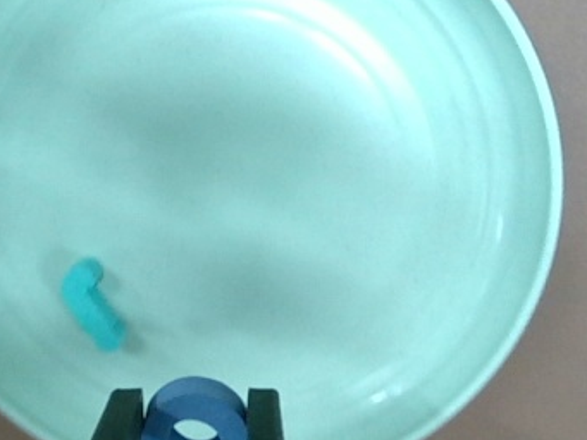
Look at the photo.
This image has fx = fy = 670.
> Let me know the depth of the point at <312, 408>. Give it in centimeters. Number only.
23.3
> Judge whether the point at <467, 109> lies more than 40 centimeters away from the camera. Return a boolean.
False
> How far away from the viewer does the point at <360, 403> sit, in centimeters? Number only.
23.1
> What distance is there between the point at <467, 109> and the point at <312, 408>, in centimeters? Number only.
11.2
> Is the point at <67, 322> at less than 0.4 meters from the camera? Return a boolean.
True
